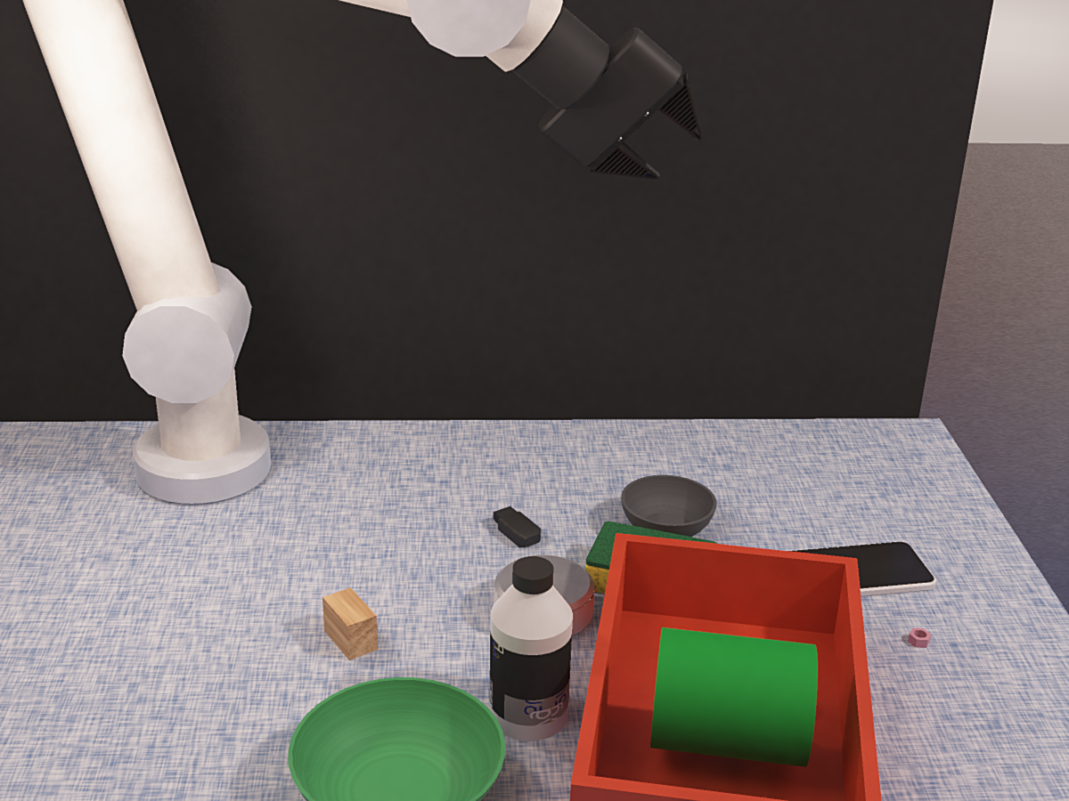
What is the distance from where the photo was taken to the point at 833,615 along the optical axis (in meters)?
1.141

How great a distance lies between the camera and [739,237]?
1.484 m

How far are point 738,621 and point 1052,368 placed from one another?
291.0cm

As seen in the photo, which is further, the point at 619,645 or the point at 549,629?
the point at 619,645

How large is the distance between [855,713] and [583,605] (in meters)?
0.254

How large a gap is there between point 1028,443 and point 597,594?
2488 mm

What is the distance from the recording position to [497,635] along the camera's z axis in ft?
3.276

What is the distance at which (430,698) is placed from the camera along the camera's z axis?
1.022 m

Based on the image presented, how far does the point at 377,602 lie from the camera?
3.868 feet

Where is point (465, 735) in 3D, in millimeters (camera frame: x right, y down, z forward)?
(-51, 247, 1004)

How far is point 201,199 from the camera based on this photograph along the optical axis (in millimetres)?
1431

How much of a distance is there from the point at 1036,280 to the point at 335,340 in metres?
3.364

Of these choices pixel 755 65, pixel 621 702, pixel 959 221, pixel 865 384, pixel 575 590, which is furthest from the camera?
pixel 959 221

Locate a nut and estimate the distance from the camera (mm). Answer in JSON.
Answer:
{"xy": [919, 637], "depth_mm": 1140}

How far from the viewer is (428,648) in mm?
1125

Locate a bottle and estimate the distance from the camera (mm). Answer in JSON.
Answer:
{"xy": [530, 653], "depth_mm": 990}

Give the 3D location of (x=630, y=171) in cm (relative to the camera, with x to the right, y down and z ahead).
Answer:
(8.7, -20.8, 123.5)

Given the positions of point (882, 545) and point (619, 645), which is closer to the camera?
point (619, 645)

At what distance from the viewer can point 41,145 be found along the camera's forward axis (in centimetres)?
139.5
